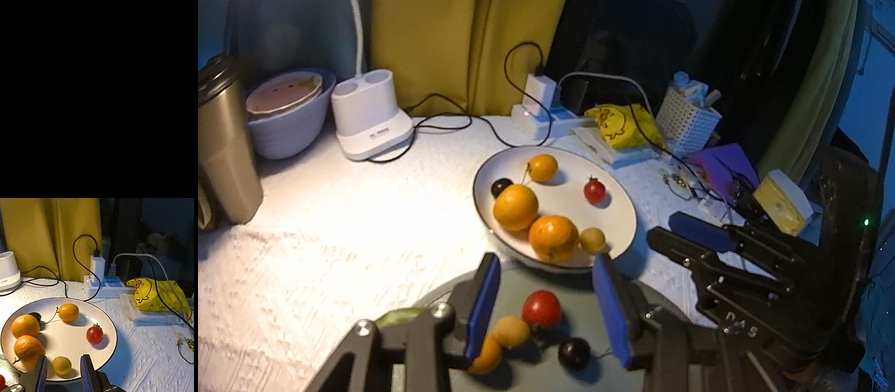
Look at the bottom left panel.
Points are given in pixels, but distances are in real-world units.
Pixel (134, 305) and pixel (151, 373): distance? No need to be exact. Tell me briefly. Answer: Looks like 0.15 m.
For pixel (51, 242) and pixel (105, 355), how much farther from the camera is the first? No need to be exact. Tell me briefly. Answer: 0.16 m farther.
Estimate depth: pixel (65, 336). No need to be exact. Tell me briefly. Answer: Maybe 0.24 m.
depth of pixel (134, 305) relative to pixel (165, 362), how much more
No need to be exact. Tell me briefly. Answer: Around 0.10 m, I think.
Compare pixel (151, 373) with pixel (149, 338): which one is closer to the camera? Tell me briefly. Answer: I'd say pixel (151, 373).
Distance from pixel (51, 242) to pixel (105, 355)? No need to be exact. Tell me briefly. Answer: Around 0.29 m.
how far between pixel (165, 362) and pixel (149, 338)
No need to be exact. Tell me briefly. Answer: Around 0.06 m, point to point.
